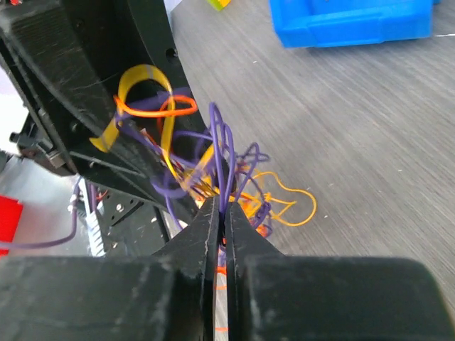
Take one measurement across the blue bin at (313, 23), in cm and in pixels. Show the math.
True span ≈ 15.2 cm
Edges: (273, 23), (431, 23)
Apparent span = 431 - 273 = 158 px
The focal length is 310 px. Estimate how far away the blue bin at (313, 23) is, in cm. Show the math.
Depth = focal length × true span / apparent span = 310 × 15.2 / 158 = 29.8 cm
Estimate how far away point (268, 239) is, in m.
0.320
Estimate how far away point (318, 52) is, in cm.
37.2
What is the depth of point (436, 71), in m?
0.291
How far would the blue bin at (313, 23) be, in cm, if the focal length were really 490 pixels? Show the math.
Depth = focal length × true span / apparent span = 490 × 15.2 / 158 = 47.1 cm
